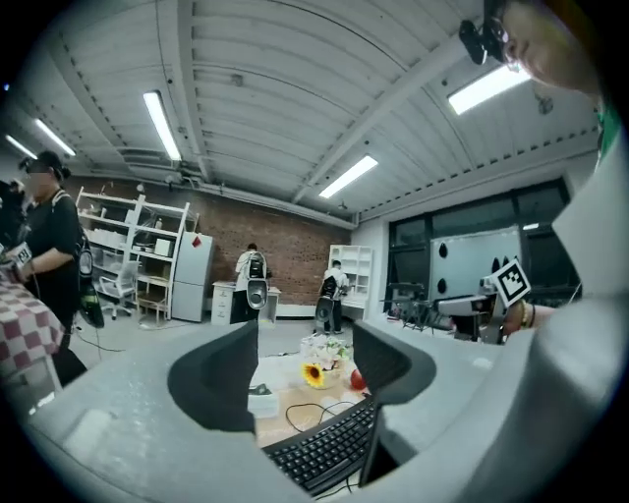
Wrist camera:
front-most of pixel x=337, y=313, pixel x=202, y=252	pixel x=202, y=252
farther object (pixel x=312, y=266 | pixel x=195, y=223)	pixel x=312, y=266
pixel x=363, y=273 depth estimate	3.30 m
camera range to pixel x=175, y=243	2.07 m
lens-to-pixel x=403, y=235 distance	3.16 m
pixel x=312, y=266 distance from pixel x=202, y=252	2.43 m
